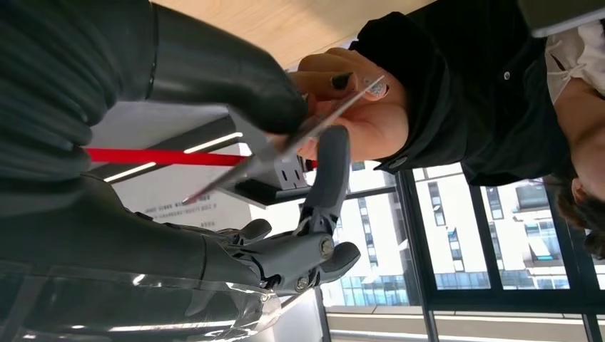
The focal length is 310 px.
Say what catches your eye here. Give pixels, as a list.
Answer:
- card (334, 115)

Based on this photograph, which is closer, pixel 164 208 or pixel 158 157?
pixel 158 157

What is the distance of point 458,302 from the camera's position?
9.787ft

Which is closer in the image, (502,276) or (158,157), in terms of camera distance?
(158,157)

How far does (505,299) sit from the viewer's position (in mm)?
2784

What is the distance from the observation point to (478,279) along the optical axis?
3.008 m

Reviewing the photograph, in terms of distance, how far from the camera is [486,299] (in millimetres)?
2867

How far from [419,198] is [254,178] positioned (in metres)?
2.539

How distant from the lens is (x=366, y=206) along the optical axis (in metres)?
3.814

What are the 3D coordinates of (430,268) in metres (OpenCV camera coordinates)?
(1.361, 0.992, 3.226)

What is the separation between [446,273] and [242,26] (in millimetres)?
3368

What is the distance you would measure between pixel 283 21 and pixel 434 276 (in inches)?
131.93

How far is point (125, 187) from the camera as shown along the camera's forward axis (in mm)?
4145

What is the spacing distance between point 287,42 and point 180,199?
338.1 centimetres

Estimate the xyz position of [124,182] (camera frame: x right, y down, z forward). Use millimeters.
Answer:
(-2403, 95, 4151)

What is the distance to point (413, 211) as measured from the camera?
130.26 inches

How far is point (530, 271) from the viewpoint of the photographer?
278.3 centimetres

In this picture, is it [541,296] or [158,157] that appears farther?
[541,296]
